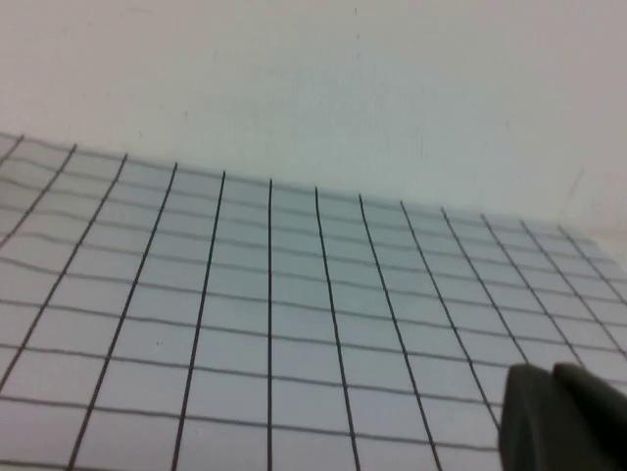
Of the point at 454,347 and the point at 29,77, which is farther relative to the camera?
the point at 29,77

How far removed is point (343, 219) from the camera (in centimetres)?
60.2

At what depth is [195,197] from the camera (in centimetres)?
56.4

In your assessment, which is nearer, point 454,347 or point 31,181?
point 454,347

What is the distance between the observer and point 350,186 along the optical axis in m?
0.65

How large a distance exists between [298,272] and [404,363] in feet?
0.40

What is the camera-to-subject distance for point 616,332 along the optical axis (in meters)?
0.54

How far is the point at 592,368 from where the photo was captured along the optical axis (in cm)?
48.2

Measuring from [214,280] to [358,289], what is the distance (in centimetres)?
12.1

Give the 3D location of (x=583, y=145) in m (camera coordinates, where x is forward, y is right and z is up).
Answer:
(0.651, 0.295, 0.111)

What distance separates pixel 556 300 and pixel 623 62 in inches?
9.99

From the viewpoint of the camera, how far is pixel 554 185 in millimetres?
677

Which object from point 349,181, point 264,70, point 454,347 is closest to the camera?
point 454,347

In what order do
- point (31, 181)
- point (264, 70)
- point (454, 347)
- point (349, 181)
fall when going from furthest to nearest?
point (349, 181)
point (264, 70)
point (31, 181)
point (454, 347)

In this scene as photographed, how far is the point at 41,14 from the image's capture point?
53.4 cm

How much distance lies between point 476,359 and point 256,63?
336 mm

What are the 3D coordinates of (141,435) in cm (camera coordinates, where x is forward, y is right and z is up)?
(32.1, -9.1, -10.0)

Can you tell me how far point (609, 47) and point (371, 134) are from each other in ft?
0.81

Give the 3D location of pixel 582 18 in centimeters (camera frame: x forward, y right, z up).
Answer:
(57.5, 26.0, 22.1)

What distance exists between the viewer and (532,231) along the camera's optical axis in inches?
27.20

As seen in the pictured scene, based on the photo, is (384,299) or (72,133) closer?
(384,299)

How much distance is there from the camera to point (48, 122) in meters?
0.58

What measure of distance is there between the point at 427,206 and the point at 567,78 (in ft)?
0.63
